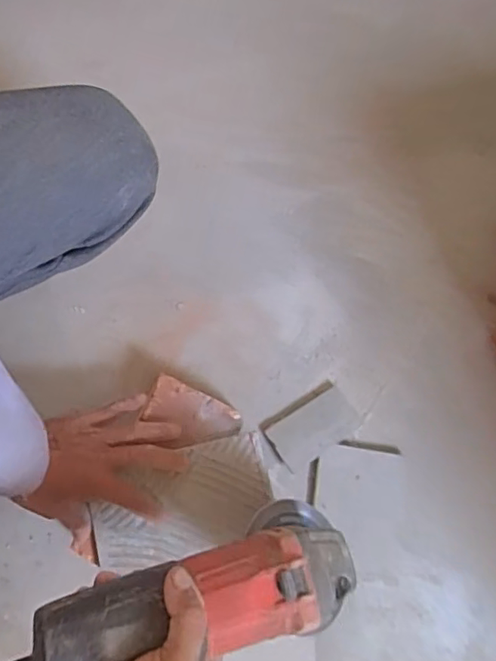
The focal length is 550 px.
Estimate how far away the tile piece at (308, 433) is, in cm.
58.4
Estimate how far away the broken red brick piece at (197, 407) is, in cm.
54.6
